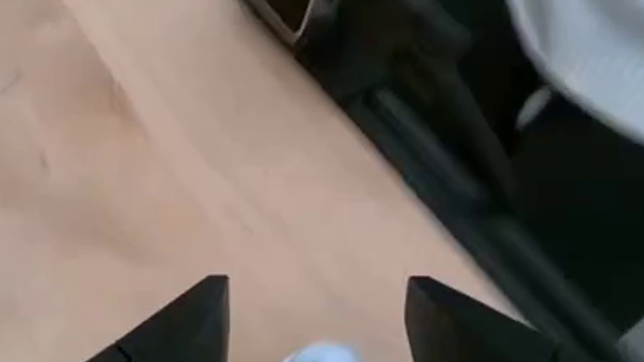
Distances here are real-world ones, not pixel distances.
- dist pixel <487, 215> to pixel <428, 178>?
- 0.8 inches
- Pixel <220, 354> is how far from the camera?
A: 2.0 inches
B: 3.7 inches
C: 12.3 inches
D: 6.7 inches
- B
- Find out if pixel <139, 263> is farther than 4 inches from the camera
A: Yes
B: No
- A
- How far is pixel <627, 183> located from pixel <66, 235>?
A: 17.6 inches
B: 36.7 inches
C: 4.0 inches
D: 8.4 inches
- A
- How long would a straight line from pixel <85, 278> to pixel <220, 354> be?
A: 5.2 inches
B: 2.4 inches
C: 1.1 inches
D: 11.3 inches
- B
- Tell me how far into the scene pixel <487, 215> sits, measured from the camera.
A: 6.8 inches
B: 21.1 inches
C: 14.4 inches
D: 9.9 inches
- A
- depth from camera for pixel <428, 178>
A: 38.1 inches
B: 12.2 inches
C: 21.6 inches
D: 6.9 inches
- D
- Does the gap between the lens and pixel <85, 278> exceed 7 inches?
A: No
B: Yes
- A
